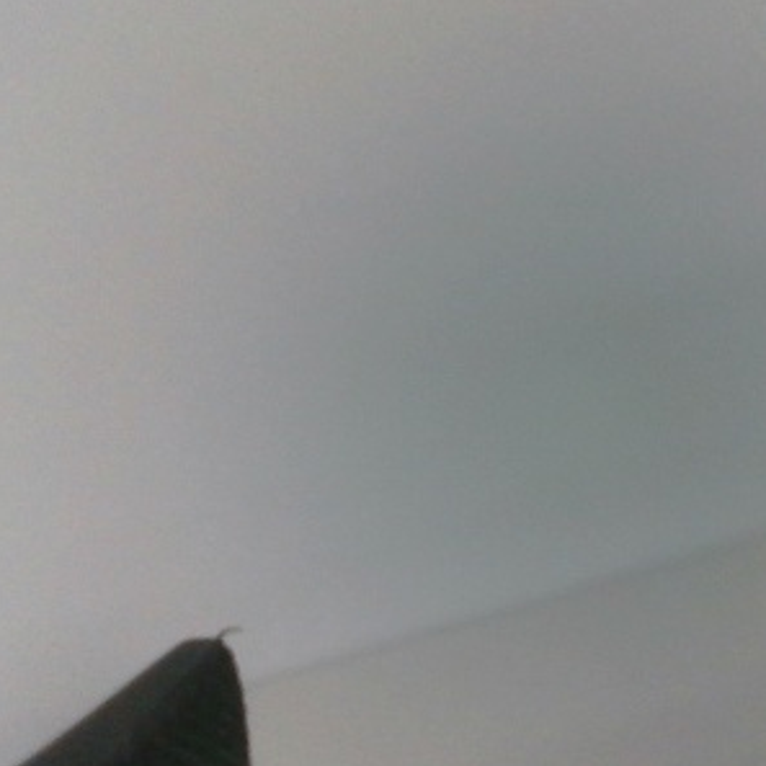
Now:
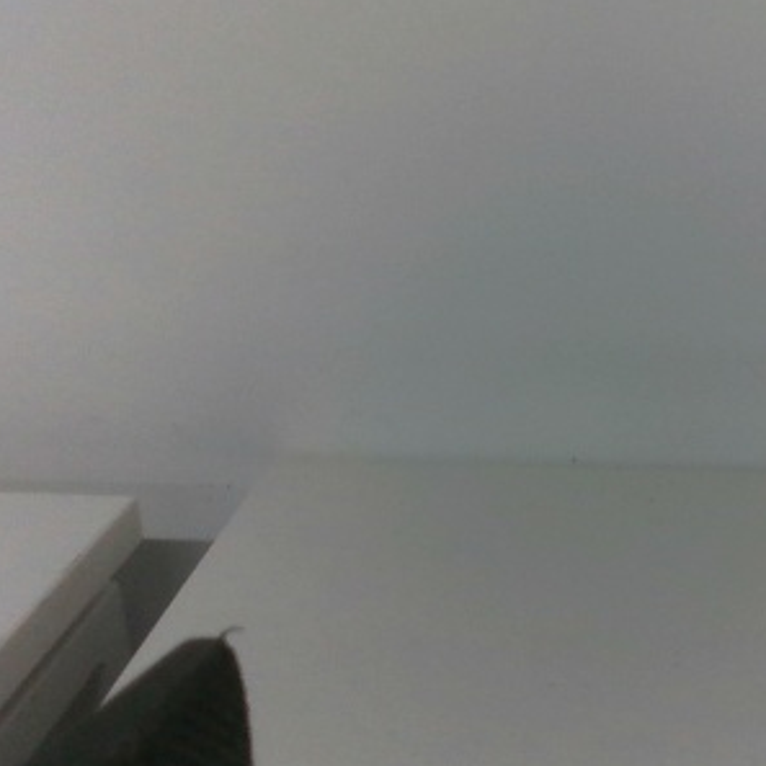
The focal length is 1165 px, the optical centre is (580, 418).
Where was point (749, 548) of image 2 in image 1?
[624, 686]
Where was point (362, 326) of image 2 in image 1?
[207, 576]
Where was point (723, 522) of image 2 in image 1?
[596, 660]
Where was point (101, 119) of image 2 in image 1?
out of view
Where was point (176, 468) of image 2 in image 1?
hidden
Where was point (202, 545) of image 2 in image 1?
out of view
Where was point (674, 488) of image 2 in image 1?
[544, 630]
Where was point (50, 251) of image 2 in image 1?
out of view
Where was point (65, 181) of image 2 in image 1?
out of view
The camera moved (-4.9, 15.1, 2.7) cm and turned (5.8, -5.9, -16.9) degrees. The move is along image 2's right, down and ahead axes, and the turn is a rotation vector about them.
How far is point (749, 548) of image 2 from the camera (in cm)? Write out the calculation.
Same point in image 1: (624, 686)
Lens distortion: small
Without the rotation = (624, 686) rotated by (-5.8, 5.9, 16.9) degrees = (646, 833)
Shift in y = 833 - 548 = 285 px
Pixels from centre = 833 - 418 = 415 px
Depth = (focal length × move down - pixels from centre × move ahead) / shift = (1165 × 15.1 - 415 × 2.7) / 285 = (17591.5 - 1120.5) / 285 = 16471 / 285 = 57.8 cm
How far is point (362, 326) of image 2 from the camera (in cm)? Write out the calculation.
Same point in image 1: (207, 576)
Lens distortion: small
Without the rotation = (207, 576) rotated by (-5.8, 5.9, 16.9) degrees = (284, 593)
Shift in y = 593 - 326 = 267 px
Pixels from centre = 593 - 418 = 175 px
Depth = (focal length × move down - pixels from centre × move ahead) / shift = (1165 × 15.1 - 175 × 2.7) / 267 = (17591.5 - 472.5) / 267 = 17119 / 267 = 64.1 cm
